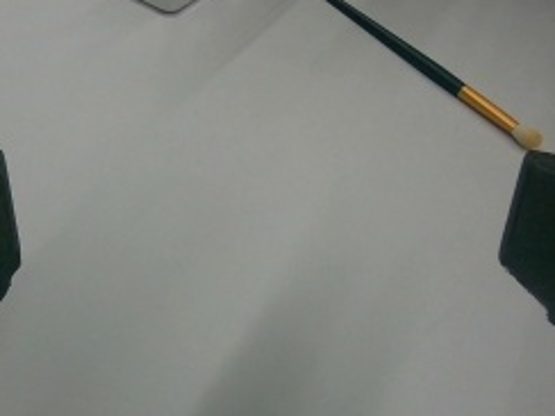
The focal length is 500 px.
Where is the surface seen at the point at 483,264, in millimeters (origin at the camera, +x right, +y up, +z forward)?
(84, -23, 216)

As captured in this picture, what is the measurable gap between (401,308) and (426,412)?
3.8cm

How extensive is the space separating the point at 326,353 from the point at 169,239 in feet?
0.235

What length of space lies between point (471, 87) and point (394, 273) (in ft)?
0.474

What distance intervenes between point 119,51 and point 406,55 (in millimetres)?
164

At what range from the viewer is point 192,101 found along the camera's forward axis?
0.789ft

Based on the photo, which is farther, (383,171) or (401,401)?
(383,171)

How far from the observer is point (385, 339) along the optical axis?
0.609 feet

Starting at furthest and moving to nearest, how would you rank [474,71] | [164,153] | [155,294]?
[474,71]
[164,153]
[155,294]

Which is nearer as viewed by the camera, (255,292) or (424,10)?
(255,292)

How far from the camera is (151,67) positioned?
0.250m

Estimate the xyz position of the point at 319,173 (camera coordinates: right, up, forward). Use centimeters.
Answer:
(1.8, 1.6, 22.8)

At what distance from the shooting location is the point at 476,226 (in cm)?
22.8

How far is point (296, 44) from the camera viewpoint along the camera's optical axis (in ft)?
0.937

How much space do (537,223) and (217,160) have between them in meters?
0.156

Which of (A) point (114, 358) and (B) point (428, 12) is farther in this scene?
(B) point (428, 12)

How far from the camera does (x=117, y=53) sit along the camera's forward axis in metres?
0.251

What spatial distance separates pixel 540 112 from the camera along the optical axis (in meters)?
0.290

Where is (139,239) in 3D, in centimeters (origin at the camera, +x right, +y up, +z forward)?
(-5.4, -1.2, 18.8)

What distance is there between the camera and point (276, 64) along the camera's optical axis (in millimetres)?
270

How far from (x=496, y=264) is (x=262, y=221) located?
0.327 feet

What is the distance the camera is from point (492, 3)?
358 mm

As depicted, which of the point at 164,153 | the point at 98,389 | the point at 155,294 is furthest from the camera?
the point at 164,153
